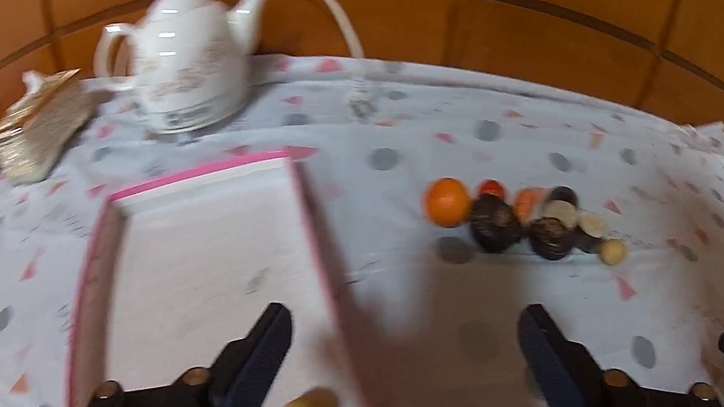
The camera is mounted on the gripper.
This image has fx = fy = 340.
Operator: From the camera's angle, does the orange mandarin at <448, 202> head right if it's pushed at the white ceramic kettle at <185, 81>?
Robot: No.
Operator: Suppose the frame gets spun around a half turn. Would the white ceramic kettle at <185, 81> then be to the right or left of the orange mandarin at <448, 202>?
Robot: Right.
